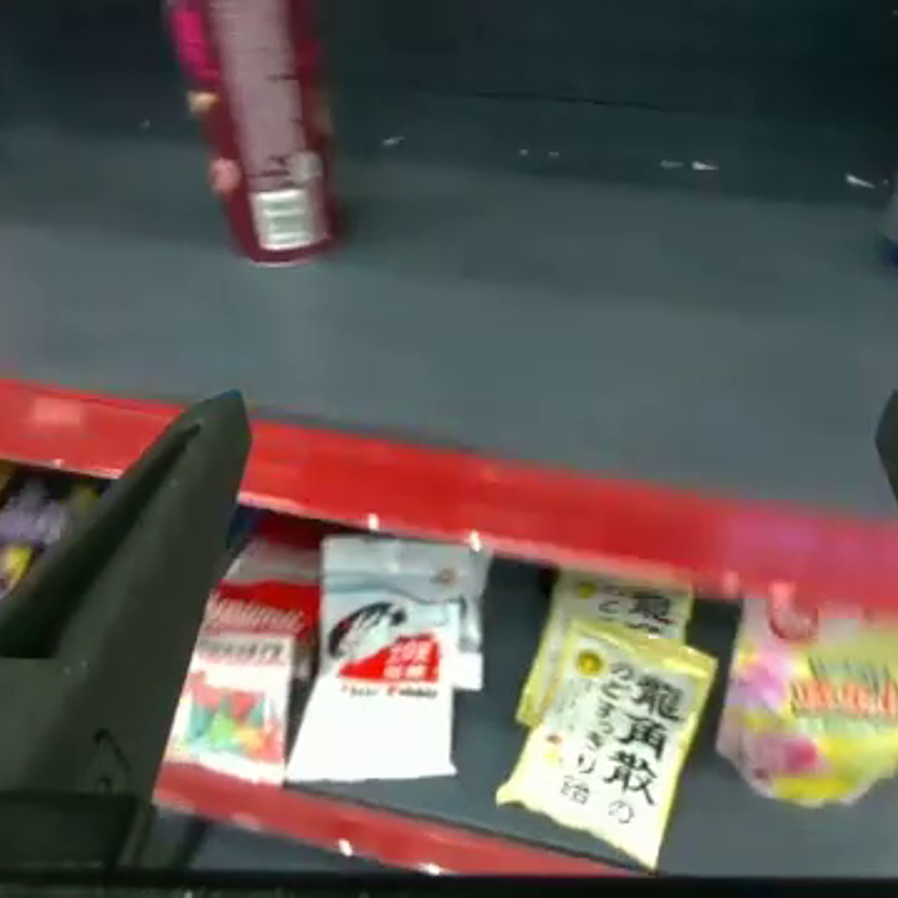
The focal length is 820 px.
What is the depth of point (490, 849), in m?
0.638
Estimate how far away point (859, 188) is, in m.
0.519
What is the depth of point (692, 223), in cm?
50.5
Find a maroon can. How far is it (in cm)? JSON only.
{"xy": [245, 41], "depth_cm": 38.0}
